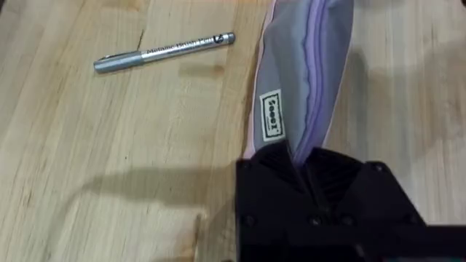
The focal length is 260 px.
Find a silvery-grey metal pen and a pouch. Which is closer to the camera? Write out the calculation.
Silvery-grey metal pen: at (120, 61), depth ≈ 25.7 cm
Pouch: at (308, 25), depth ≈ 18.9 cm
Compare the depths: 18.9 < 25.7
Closer: pouch
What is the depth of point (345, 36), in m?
0.193
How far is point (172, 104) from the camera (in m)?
0.262
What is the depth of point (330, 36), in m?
0.188
